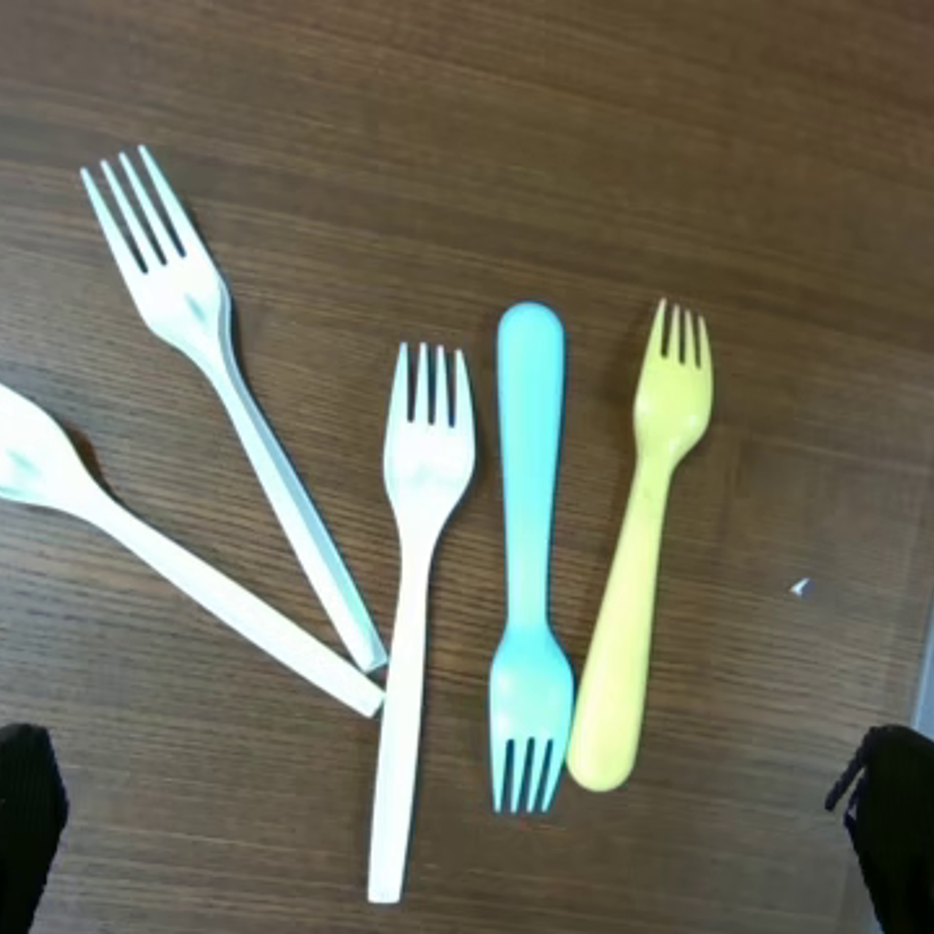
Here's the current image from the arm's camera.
Q: How far away from the fingertips is the yellow plastic fork near (678, 374)? Answer in a sentence.
A: The distance separating the yellow plastic fork near (678, 374) from the fingertips is 7.9 inches.
Q: How far would the fingers have to move in a straight line to touch the blue fork near (527, 670)? Reply in plain English.
A: Straight-line range from the fingertips to the blue fork near (527, 670): 6.3 inches.
